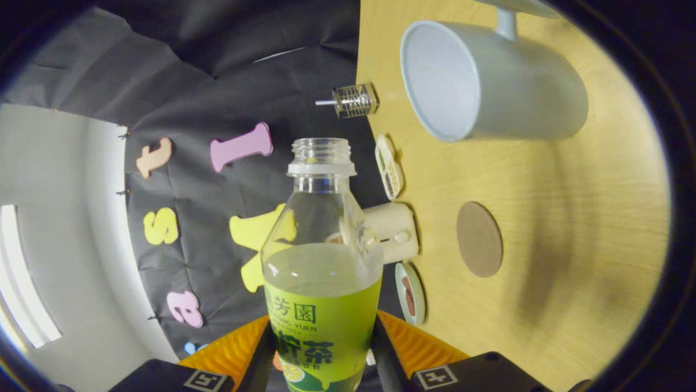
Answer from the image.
Point [279, 259] is at a depth of 3.7 inches.
Point [199, 87] lies at roughly 33.3 inches from the camera.
Seen from the camera, the uncapped juice bottle at [322, 280] lies at a depth of 3.5 inches.
Between point [336, 183] and point [142, 162], the greater distance from the camera belongs to point [142, 162].
The vector from point [165, 229] to point [279, 259] has a length of 44.5 inches.
The distance from the camera to point [165, 229] is 33.6 inches.
The scene depth at point [248, 80] is 33.2 inches.
